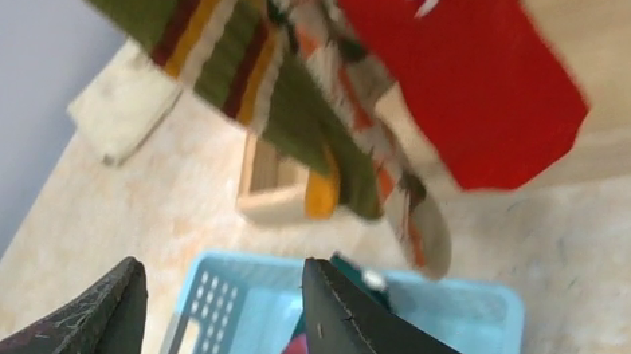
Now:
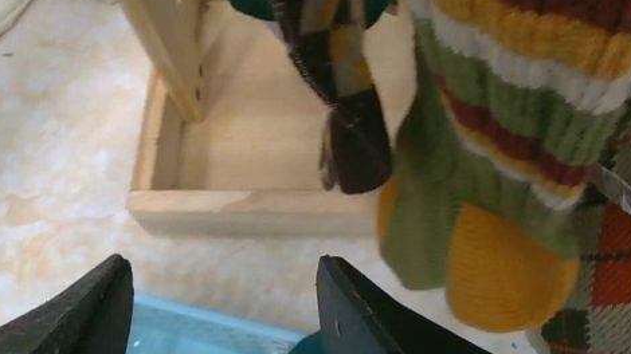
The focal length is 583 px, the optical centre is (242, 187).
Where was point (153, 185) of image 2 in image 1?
[250, 191]
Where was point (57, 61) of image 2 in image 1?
[199, 125]
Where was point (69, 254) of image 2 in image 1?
[210, 250]
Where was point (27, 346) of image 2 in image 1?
on the gripper
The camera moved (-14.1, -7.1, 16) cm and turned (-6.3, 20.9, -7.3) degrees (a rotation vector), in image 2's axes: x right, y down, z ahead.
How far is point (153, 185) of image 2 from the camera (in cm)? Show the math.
Same point in image 1: (250, 191)
Lens distortion: small
Corrected for the turn = (250, 191) rotated by (6.3, -20.9, 7.3) degrees = (32, 111)
Disparity in x = 32 - 153 = -121 px
Pixels from centre = 32 - 242 = -210 px
Depth = (focal length · move right - pixels from centre · move ahead) / disparity = (583 · (-14.1) - (-210) · 16) / (-121) = (-8220.3 - (-3360)) / (-121) = -4860.3 / (-121) = 40.2 cm
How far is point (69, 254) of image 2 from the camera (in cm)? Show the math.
Same point in image 1: (210, 250)
Lens distortion: small
Corrected for the turn = (210, 250) rotated by (6.3, -20.9, 7.3) degrees = (-21, 169)
Disparity in x = -21 - 69 = -90 px
Pixels from centre = -21 - 242 = -263 px
Depth = (focal length · move right - pixels from centre · move ahead) / disparity = (583 · (-14.1) - (-263) · 16) / (-90) = (-8220.3 - (-4208)) / (-90) = -4012.3 / (-90) = 44.6 cm
